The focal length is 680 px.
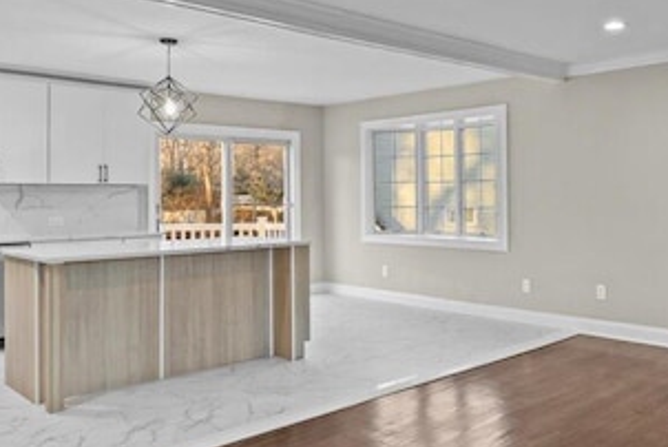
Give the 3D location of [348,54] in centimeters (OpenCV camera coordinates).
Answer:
(14, -142, 563)

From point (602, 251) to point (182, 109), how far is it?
13.2ft

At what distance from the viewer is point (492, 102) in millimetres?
6782

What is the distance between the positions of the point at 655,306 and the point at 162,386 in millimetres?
3896

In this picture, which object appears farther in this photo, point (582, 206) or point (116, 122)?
point (116, 122)

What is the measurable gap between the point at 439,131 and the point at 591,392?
156 inches

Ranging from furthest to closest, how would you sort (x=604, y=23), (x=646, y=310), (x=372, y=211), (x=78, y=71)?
(x=372, y=211), (x=78, y=71), (x=646, y=310), (x=604, y=23)

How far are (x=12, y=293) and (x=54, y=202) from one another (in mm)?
2241

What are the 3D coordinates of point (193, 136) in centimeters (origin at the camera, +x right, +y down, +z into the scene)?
(-153, -100, 790)

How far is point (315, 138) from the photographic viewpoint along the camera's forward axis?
8.87 meters

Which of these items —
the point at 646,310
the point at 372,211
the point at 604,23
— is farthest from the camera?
the point at 372,211

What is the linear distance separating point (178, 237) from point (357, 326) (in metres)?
2.44

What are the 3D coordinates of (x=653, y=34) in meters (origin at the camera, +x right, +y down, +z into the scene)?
(2.41, -1.43, 4.74)

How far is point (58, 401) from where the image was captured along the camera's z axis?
4.38 m

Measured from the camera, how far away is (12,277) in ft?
16.4

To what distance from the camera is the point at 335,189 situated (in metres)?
8.80

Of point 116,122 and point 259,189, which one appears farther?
point 259,189

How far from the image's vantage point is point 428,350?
5555mm

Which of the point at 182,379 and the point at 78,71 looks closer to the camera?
the point at 182,379

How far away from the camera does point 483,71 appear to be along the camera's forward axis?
235 inches

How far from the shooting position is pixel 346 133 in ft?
28.2

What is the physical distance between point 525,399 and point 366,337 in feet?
7.17

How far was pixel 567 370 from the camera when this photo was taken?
15.5 feet
